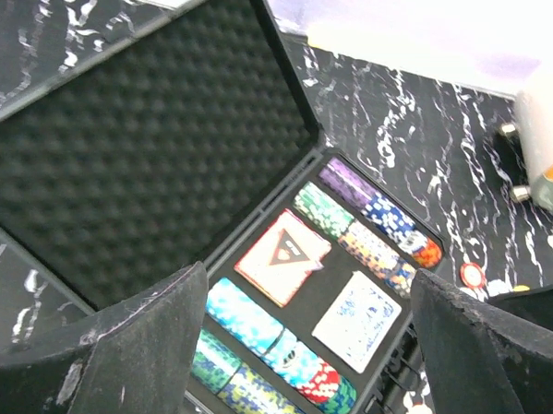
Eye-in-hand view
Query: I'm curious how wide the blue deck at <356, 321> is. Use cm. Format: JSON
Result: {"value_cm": 6.8}
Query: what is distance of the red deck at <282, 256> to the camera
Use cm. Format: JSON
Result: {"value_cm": 42.3}
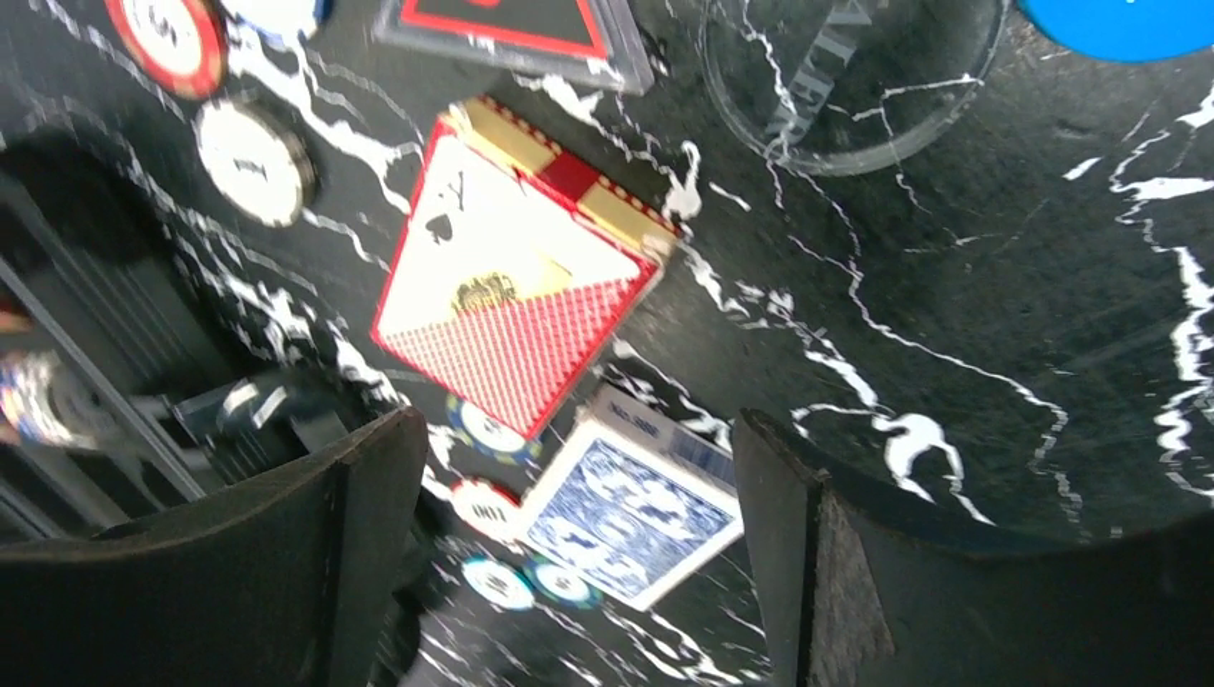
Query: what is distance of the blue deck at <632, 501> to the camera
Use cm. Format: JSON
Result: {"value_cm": 21.8}
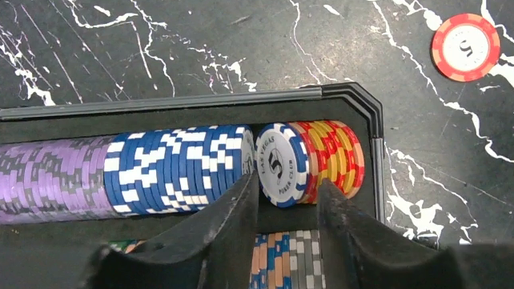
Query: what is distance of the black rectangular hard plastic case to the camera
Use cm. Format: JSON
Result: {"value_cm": 16.1}
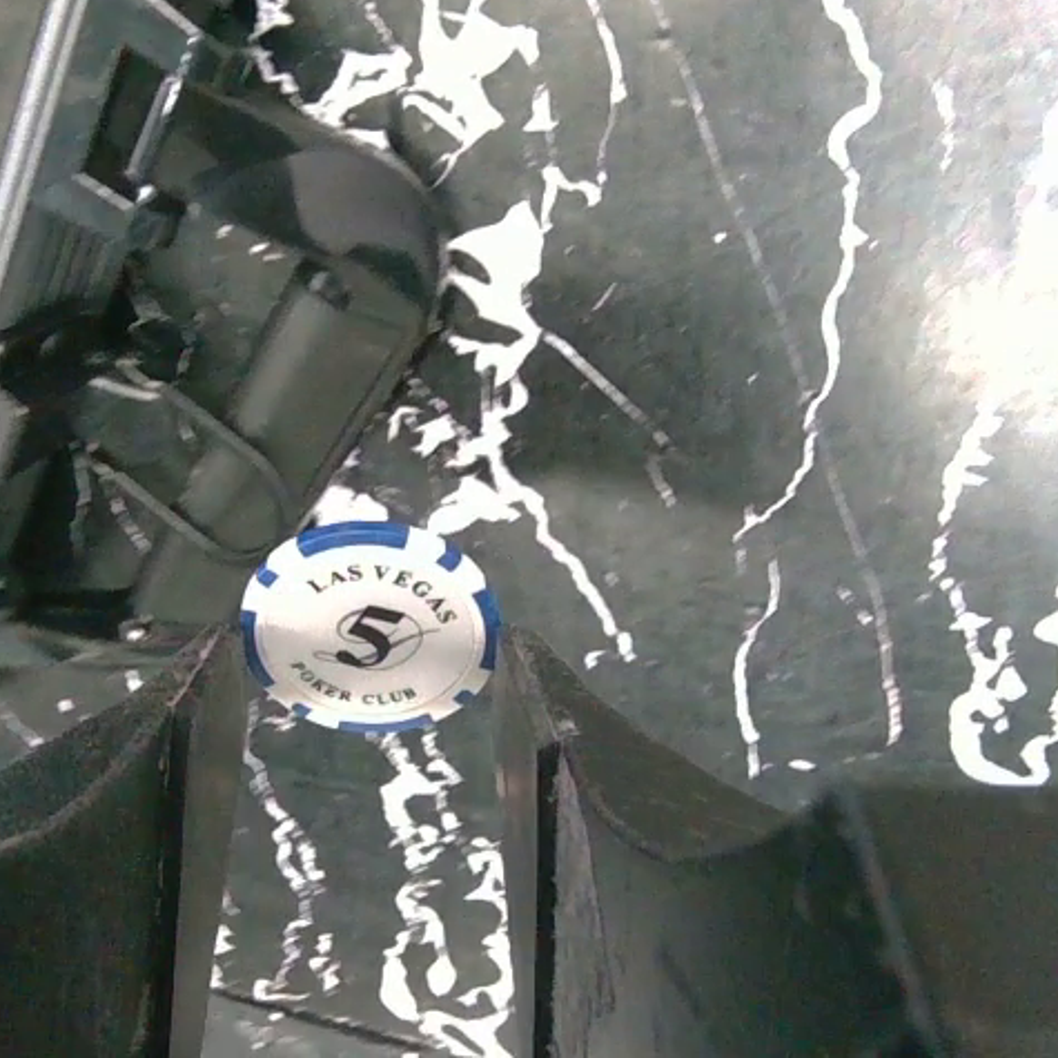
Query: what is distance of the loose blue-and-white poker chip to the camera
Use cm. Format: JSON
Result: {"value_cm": 14.3}
